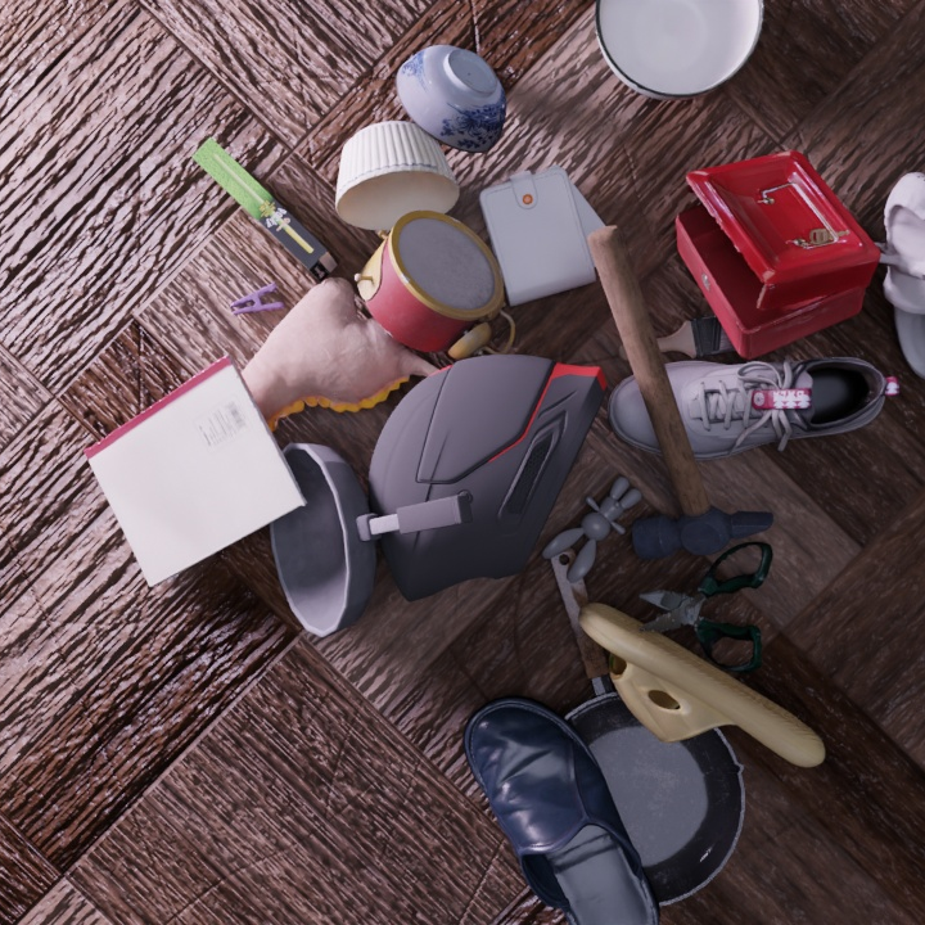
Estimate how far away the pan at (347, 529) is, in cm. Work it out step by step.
Edge pixels: (274, 520), (469, 519)
Real size across the line of sight: about 16.6 cm
Size in pixels = sqrt((469 - 274)^2 + (520 - 519)^2) = 195 px
Focal length: about 1180 px
Depth = focal length * real size / size in pixels = 1180 * 16.6 / 195 = 100.5 cm
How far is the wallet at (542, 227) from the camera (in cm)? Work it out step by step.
Edge pixels: (526, 171), (560, 293)
Real size across the line of sight: about 12.0 cm
Size in pixels = sqrt((560 - 526)^2 + (293 - 171)^2) = 127 px
Depth = focal length * real size / size in pixels = 1180 * 12.0 / 127 = 111.5 cm
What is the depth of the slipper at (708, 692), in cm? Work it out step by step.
Edge pixels: (577, 619), (819, 763)
Real size across the line of sight: about 25.7 cm
Size in pixels = sqrt((819 - 577)^2 + (763 - 619)^2) = 282 px
Depth = focal length * real size / size in pixels = 1180 * 25.7 / 282 = 107.5 cm
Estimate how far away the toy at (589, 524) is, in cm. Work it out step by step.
Edge pixels: (640, 492), (566, 577)
Real size across the line of sight: about 10.7 cm
Size in pixels = sqrt((640 - 566)^2 + (577 - 492)^2) = 113 px
Depth = focal length * real size / size in pixels = 1180 * 10.7 / 113 = 111.7 cm
